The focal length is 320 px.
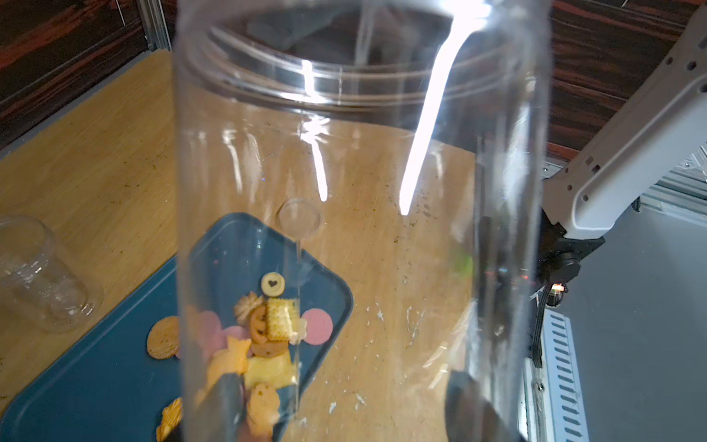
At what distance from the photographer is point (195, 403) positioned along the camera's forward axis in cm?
31.3

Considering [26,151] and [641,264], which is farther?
[641,264]

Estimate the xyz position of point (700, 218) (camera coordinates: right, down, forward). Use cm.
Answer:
(64.9, -0.5, 63.7)

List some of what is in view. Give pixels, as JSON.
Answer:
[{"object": "empty jar", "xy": [364, 219]}, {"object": "cookies", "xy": [270, 324]}]

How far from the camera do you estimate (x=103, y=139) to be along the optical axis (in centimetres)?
49.4

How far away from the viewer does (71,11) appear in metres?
0.499

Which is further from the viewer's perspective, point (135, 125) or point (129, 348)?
point (135, 125)

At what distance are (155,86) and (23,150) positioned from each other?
0.236 metres

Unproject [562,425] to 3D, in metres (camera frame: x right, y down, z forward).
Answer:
(0.235, 0.216, 0.382)

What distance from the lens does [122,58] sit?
618mm

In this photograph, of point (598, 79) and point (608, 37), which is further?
point (598, 79)

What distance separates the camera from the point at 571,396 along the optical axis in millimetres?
402

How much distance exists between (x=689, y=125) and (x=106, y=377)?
559 millimetres

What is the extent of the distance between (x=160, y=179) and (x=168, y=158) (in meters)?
0.044

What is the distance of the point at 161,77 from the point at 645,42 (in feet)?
2.752

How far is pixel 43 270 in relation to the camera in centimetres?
27.1

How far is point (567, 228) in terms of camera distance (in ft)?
1.152

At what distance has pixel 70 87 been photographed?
53.5cm
